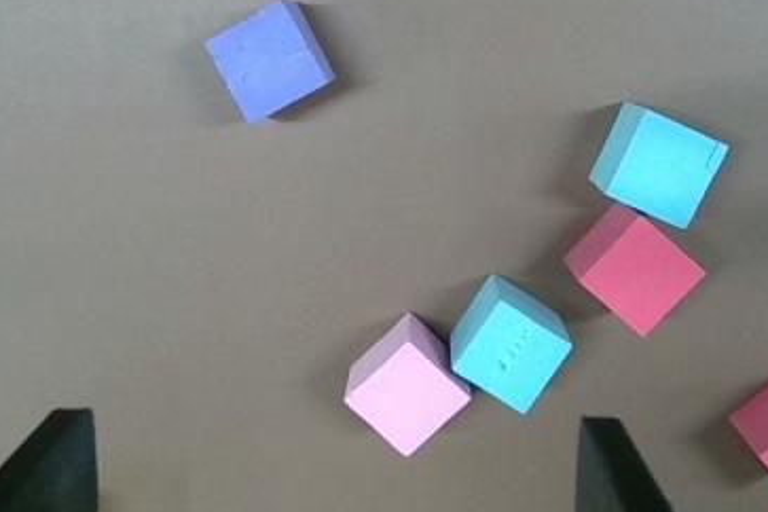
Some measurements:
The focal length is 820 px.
> Am I right that the pink block is wider than 16 cm?
(1) No (2) Yes
(1)
